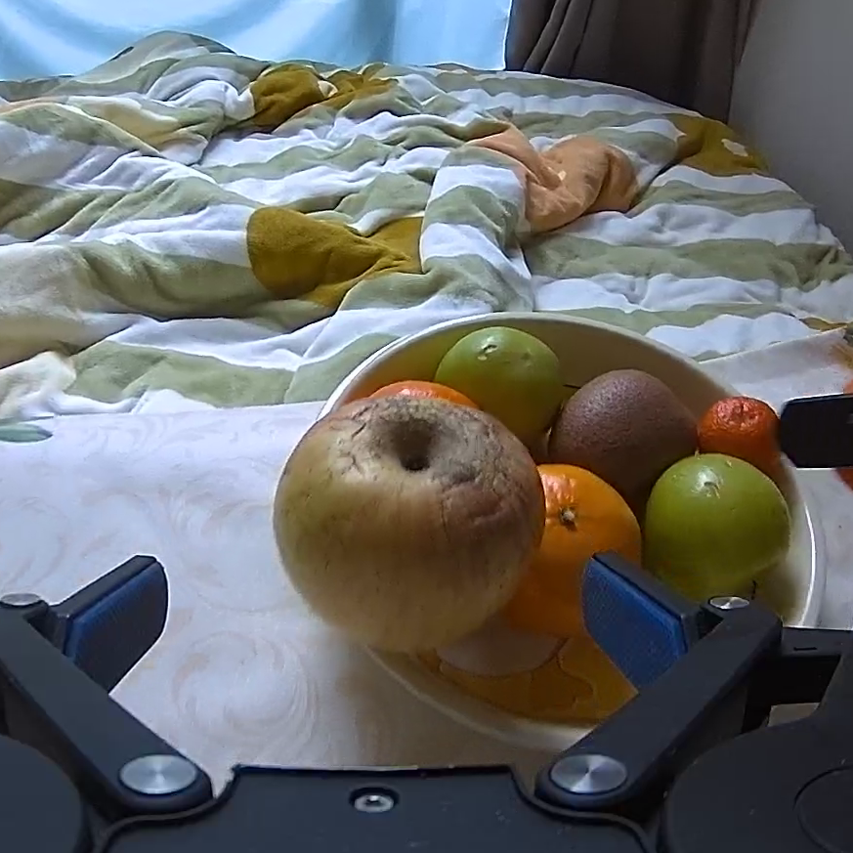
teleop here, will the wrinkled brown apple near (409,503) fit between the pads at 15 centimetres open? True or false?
True.
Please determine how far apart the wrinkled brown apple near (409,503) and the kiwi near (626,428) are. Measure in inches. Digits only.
4.9
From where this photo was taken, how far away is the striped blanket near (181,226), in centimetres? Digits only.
67.4
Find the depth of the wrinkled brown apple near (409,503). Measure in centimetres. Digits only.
16.6
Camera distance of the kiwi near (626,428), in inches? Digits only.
10.1
